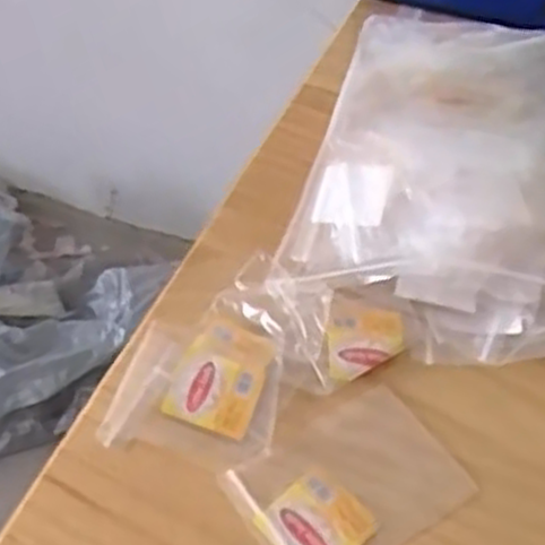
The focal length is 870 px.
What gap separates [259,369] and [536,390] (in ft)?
0.445

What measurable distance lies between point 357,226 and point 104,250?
2.423 ft

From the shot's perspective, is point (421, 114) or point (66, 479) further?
point (421, 114)

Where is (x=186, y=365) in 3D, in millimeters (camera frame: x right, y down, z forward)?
(-45, 47, 452)

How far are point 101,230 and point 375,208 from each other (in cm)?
75.2

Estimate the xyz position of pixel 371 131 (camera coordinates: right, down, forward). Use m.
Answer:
(0.059, -0.085, 0.530)

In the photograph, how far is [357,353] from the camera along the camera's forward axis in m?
0.463

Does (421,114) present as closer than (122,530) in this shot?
No

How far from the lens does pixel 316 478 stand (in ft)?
1.386

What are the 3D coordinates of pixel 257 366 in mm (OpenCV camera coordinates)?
(-9, 47, 452)

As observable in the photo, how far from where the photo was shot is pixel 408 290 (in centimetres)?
49.1

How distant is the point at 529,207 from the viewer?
47.5 centimetres

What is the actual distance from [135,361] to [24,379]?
1.690 feet

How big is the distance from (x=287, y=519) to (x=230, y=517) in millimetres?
26

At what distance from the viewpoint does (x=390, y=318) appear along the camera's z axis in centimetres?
47.7

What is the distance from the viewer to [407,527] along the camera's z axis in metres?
0.413

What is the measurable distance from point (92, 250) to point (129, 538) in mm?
828

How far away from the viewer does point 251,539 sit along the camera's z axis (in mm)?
403

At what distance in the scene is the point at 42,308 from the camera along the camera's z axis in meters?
0.999

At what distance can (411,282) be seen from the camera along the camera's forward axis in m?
0.492

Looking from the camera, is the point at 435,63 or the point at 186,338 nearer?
the point at 186,338

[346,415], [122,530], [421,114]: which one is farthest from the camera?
[421,114]

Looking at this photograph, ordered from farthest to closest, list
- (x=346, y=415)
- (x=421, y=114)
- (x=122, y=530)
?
(x=421, y=114) → (x=346, y=415) → (x=122, y=530)
